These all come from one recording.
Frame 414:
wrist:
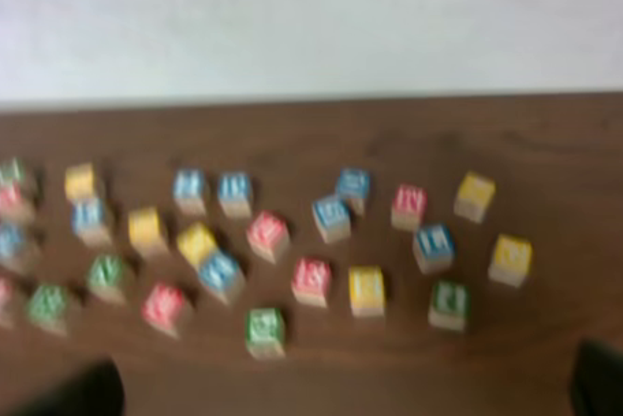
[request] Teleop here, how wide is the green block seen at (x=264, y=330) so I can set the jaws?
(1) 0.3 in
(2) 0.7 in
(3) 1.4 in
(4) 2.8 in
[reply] 3
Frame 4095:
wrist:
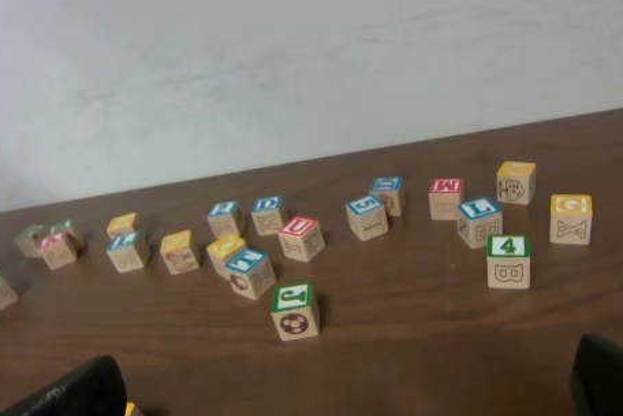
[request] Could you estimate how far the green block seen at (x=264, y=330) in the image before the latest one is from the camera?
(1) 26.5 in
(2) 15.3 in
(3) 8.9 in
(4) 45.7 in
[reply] 2
